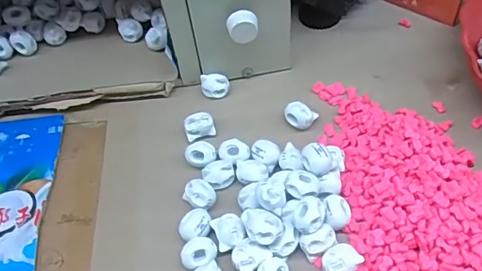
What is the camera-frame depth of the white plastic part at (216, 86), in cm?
44.5
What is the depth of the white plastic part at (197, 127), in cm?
41.7
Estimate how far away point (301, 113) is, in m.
0.406
